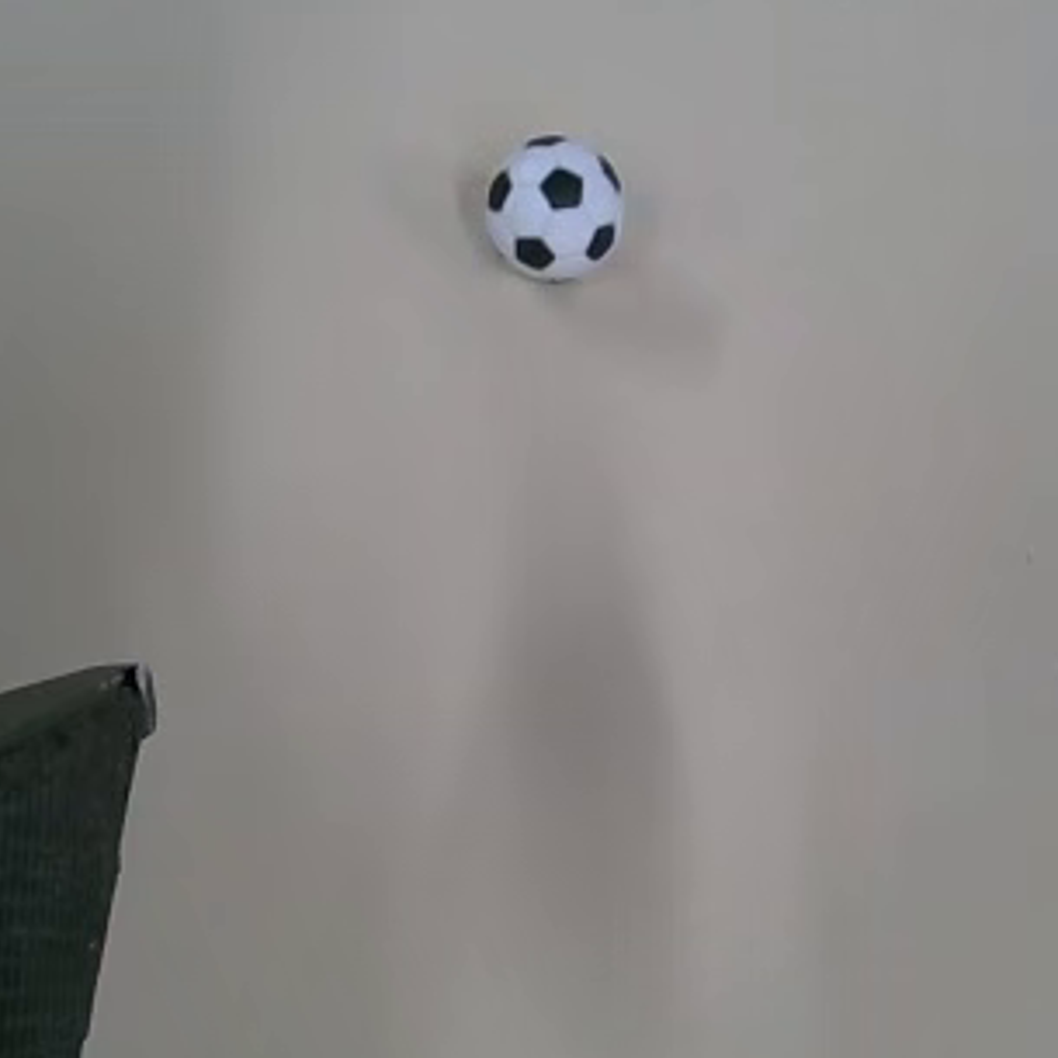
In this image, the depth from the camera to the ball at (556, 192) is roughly 224 mm.
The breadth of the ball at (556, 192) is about 22 mm.
